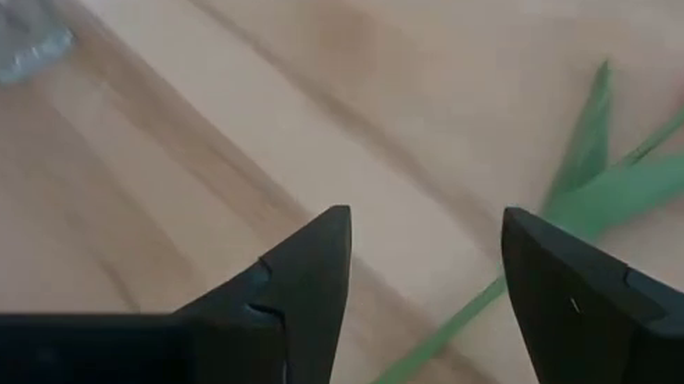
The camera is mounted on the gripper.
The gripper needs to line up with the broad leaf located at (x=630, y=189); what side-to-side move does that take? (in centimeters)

It comes to 7.5 centimeters to the right.

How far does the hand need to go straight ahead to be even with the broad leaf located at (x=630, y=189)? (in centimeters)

Approx. 4.6 centimeters.

